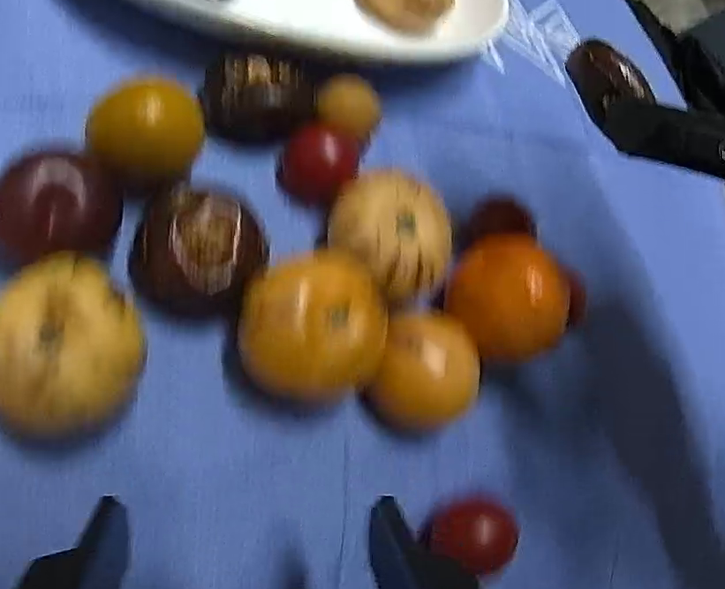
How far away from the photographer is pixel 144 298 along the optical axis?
0.159 metres

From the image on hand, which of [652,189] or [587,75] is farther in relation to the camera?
[652,189]

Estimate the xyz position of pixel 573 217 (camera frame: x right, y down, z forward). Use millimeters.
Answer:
(114, -43, 276)

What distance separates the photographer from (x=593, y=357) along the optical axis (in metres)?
0.248

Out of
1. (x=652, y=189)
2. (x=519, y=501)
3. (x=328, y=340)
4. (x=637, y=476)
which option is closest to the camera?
(x=328, y=340)

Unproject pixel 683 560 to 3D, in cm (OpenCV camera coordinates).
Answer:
(19.3, 13.8, 24.6)

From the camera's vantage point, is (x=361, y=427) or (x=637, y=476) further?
(x=637, y=476)

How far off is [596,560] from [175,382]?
0.654 ft

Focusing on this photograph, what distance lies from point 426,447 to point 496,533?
4.1 centimetres

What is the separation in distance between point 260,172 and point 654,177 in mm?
298

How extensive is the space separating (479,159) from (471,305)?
9.9cm

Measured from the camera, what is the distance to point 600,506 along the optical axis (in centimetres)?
22.2

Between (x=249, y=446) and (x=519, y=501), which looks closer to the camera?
(x=249, y=446)

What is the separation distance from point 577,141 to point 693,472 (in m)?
0.205

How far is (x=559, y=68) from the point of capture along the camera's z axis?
1.094 feet

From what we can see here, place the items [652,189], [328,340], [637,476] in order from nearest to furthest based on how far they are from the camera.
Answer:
[328,340] < [637,476] < [652,189]

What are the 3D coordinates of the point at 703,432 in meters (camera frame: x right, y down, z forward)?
(0.219, 0.074, 0.286)

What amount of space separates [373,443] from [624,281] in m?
0.188

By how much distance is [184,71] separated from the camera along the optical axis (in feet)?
0.636

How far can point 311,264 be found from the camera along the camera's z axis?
0.502ft

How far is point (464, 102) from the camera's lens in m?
0.265

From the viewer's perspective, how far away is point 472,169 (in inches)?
9.75

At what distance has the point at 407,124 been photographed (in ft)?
0.781
